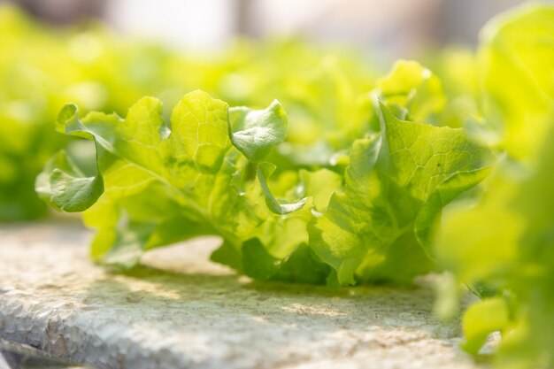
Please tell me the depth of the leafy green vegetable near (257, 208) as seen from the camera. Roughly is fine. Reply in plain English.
That's 517 mm.
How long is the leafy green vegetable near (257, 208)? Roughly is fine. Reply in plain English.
I'd say 183 mm.
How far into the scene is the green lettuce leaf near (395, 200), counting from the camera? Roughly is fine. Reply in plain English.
Close to 509 mm.
